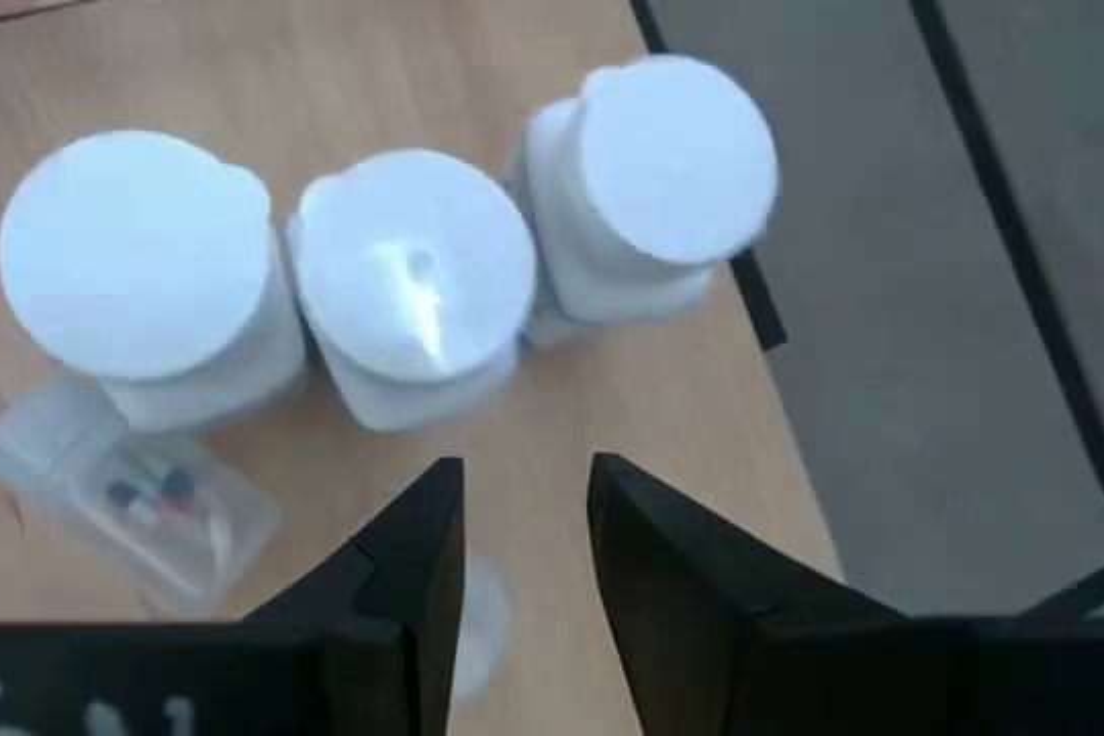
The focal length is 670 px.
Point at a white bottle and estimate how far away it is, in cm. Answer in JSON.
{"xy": [144, 285], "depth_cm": 9.8}
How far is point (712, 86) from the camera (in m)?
0.119
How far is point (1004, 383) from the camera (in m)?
1.441
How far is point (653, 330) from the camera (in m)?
0.203
